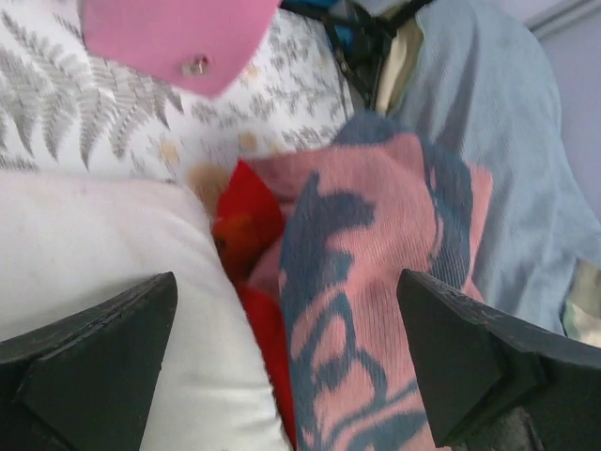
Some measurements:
From the lens, the point at (210, 204) is about 12.0 inches away.
Comparing the point at (508, 92) with the point at (172, 72), the nearer to the camera is the point at (172, 72).
Looking at the point at (375, 71) and the point at (106, 307), what sits nearer the lens is the point at (106, 307).
